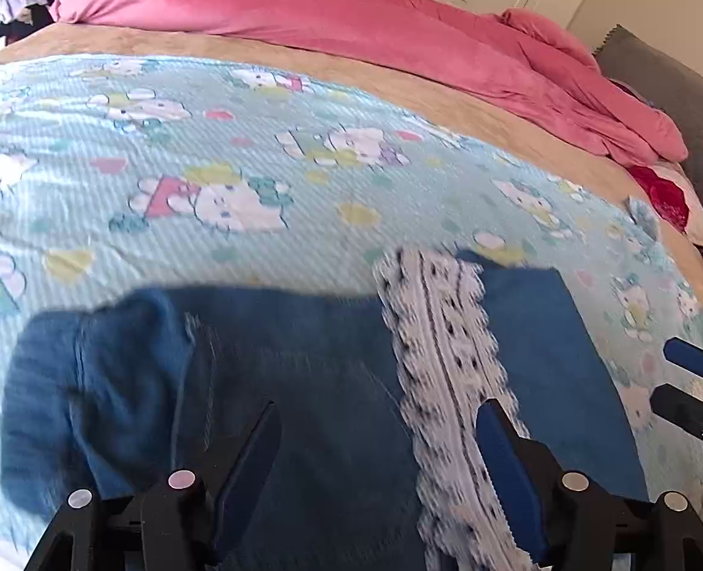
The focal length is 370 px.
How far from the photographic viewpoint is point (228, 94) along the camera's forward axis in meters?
0.377

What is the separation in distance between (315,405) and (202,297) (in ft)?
0.242

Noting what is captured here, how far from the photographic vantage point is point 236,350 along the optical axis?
160 millimetres

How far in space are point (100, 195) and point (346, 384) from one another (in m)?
0.225

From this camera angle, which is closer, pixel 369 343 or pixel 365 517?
pixel 365 517

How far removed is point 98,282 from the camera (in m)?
0.182

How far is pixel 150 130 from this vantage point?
11.48 inches

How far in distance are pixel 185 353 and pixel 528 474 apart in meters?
0.126

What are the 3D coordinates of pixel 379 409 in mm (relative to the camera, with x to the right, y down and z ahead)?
(13, 60, 173)

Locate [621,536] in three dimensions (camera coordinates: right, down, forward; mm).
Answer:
(56, 52, 49)

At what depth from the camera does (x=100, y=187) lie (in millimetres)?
231

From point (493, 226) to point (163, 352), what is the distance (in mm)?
308

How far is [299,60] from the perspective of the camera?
53.0 centimetres

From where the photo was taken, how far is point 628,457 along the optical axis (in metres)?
0.190

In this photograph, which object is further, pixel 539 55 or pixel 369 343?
pixel 539 55

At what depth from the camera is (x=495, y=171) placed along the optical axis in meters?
0.442

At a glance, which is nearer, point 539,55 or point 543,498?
point 543,498
